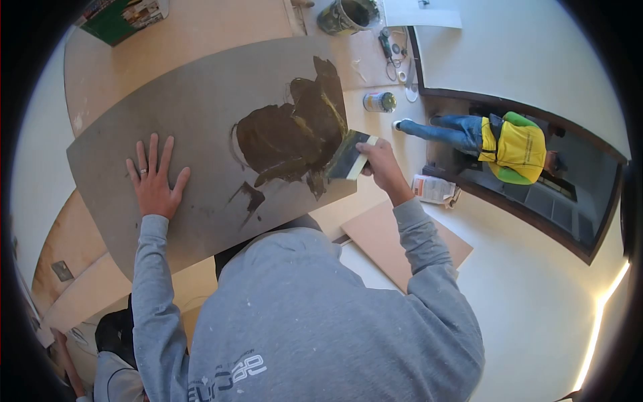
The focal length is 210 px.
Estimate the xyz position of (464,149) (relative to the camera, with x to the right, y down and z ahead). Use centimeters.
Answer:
(106.4, -47.2, 124.6)

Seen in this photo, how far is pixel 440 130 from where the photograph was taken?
1.43 meters

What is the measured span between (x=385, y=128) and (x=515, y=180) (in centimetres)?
118.9

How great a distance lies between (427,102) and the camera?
5.464 feet

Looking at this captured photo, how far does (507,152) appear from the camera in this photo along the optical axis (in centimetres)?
92.6

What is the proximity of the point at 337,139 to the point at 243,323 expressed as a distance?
1.467ft

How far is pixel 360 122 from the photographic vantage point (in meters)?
1.46

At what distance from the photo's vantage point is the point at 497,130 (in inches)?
38.68

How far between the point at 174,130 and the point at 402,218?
514 mm

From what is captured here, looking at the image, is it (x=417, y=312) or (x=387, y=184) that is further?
(x=387, y=184)

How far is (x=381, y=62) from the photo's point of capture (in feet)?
4.26

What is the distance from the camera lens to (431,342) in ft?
0.55

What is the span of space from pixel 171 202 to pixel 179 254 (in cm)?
14.7

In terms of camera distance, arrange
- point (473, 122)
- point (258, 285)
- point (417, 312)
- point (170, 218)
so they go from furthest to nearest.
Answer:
point (473, 122) → point (170, 218) → point (258, 285) → point (417, 312)

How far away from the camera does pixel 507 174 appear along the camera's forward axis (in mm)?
1031

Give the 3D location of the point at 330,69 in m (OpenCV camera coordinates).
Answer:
(0.014, -0.342, 0.409)

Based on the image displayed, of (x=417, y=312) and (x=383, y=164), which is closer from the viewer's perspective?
(x=417, y=312)

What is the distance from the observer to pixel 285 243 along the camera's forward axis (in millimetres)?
503

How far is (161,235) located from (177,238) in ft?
0.27

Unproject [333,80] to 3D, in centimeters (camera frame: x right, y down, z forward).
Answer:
(2.2, -31.6, 42.3)

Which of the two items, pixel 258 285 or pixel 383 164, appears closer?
pixel 258 285

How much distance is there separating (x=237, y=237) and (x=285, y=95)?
1.171 feet

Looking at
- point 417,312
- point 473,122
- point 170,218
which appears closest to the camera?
point 417,312
